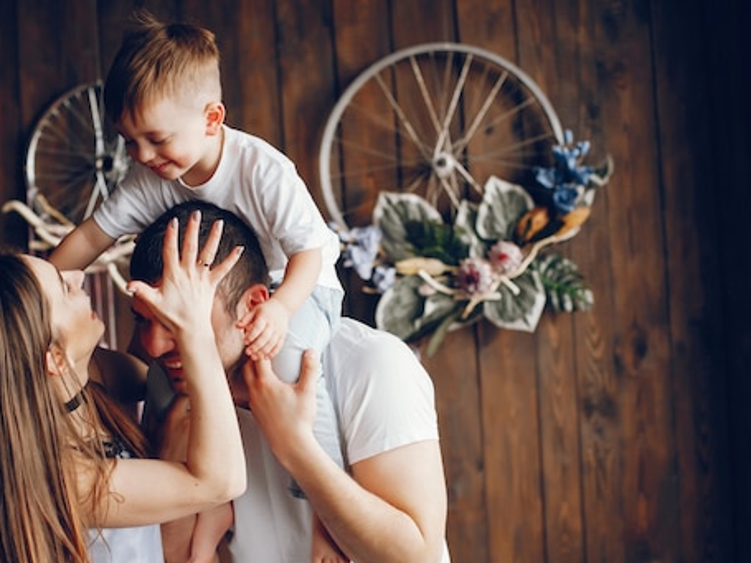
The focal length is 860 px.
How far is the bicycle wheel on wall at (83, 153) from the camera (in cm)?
239.5
